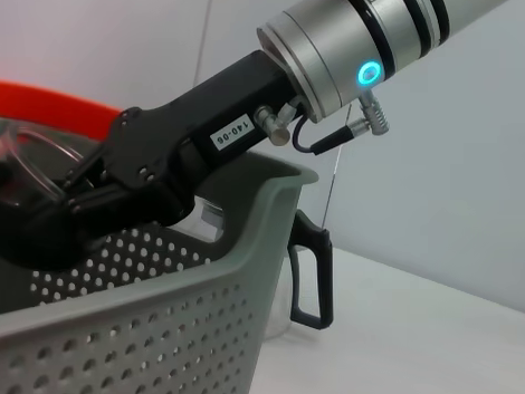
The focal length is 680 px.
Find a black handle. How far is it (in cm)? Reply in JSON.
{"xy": [307, 234], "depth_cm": 60.7}
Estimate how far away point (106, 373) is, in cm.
25.0
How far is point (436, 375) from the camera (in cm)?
63.5
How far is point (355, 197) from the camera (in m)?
1.00
